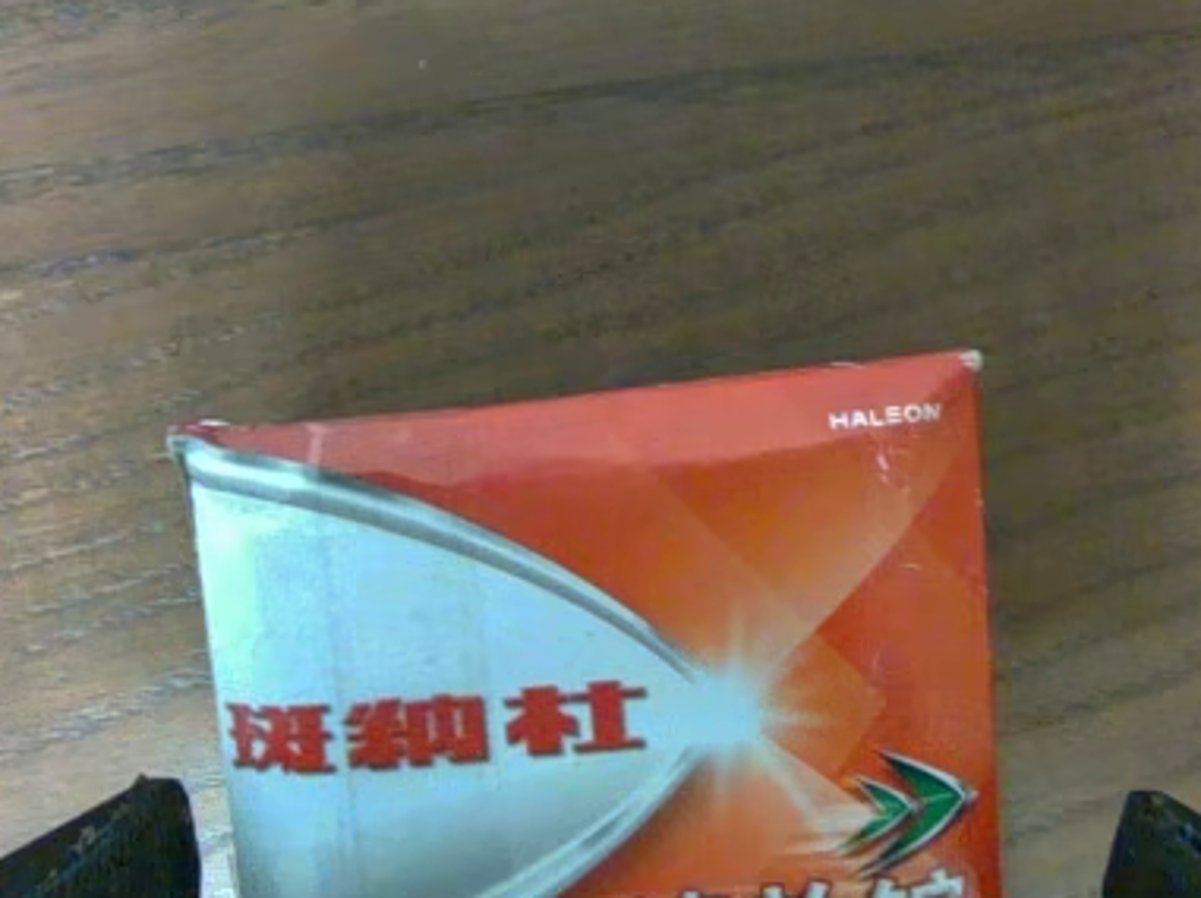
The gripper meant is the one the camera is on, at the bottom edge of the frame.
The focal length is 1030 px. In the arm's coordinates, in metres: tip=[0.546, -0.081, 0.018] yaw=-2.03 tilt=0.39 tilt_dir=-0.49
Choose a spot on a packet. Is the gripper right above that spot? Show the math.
Packet: at (600, 612)
Going straight down, the gripper lands at: (647, 872)
Offset right in the image ≈ -0.004 m
Offset up in the image ≈ 0.026 m
Image right, in the arm's axes = (cos(yaw), sin(yaw)) = (cos(-2.03), sin(-2.03)) = (-0.443, -0.896)
Image up, in the arm's axes = (-sin(yaw), cos(yaw)) = (0.896, -0.443)
Move = offset right × image right + offset up × image up = -0.004 × (-0.443, -0.896) + 0.026 × (0.896, -0.443) = (0.025, -0.008) m
Target = tip + move = (0.546, -0.081) + (0.025, -0.008) = (0.571, -0.089) m
Distance to move = √(0.025² + (-0.008)²) = 0.026 m
Lined up (within 0.02 m)? 0.026 ≥ 0.02, so no
